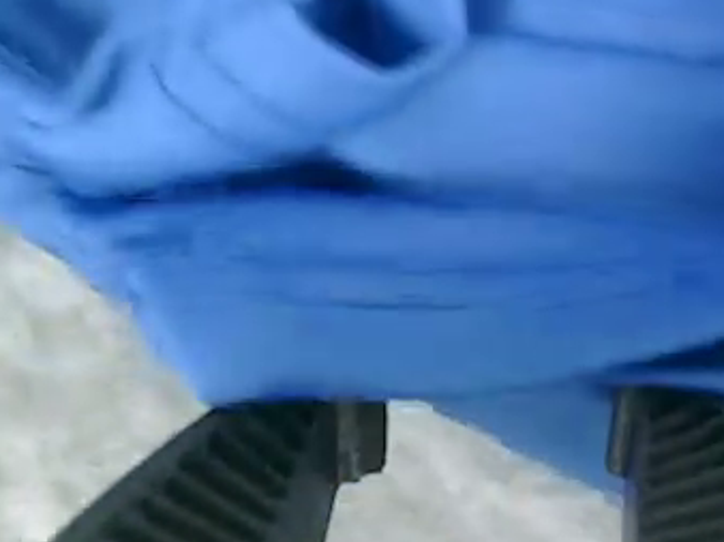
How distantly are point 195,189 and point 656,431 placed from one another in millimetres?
63

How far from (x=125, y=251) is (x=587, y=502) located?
3.44 inches

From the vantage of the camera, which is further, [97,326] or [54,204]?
[97,326]

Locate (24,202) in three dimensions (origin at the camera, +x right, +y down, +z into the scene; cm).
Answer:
(-4.1, -0.9, 12.4)

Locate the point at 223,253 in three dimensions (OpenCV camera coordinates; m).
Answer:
(-0.017, -0.002, 0.120)

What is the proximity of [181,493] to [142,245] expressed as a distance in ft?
0.112

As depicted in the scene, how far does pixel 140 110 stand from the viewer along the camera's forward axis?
0.387 feet

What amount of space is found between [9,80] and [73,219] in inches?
0.72

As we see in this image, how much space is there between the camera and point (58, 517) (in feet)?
0.525

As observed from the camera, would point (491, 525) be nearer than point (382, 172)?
No

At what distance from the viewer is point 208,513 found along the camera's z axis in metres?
0.099

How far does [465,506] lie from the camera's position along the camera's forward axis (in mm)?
161

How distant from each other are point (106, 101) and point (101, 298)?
0.041 meters

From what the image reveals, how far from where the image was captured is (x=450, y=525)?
0.162 metres

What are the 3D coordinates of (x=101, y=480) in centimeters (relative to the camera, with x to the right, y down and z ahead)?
(-4.0, 3.3, 15.9)

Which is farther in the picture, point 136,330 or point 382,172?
point 136,330

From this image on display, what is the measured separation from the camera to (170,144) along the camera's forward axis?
11.9 cm

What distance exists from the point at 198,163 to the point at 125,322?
0.042 metres

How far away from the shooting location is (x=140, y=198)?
0.406ft

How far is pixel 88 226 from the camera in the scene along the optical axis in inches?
4.82

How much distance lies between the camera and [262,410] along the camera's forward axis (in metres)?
0.114
